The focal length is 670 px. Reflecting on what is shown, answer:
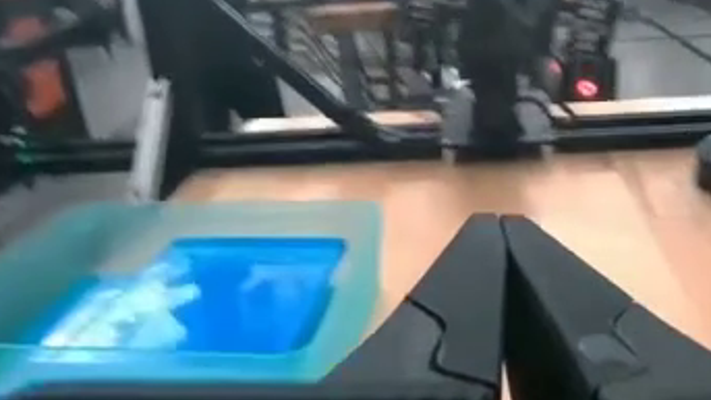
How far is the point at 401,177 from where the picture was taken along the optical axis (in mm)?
696

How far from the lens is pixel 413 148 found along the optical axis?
0.737 meters

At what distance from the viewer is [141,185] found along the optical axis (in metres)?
0.719

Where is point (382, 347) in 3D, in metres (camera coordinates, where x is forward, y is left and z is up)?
(0.065, -0.003, -0.014)

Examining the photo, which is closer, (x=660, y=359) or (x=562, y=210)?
(x=660, y=359)

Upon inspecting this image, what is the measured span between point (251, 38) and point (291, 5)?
4.362 ft

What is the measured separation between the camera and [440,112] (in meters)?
0.870

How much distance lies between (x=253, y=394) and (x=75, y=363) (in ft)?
1.187

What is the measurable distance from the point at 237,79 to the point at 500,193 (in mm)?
333

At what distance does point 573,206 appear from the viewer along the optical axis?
0.588 meters

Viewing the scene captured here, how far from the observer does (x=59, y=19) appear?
36.05 inches

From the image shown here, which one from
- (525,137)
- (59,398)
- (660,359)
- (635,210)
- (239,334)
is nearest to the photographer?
(59,398)

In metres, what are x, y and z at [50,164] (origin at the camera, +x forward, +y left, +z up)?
(0.835, 0.354, 0.044)

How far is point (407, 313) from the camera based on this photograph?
7.1 centimetres

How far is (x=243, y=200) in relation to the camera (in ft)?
2.272

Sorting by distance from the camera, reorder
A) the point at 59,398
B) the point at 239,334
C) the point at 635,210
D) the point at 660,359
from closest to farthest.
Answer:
the point at 59,398 < the point at 660,359 < the point at 239,334 < the point at 635,210

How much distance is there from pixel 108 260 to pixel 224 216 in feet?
0.318

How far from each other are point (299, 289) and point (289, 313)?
0.029m

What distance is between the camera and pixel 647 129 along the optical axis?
698 millimetres

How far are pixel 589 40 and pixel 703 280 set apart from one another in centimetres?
22.6

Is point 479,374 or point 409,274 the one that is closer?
point 479,374

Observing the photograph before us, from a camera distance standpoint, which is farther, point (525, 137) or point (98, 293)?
point (525, 137)

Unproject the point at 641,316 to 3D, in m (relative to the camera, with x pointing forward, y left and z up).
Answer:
(0.068, -0.030, -0.012)
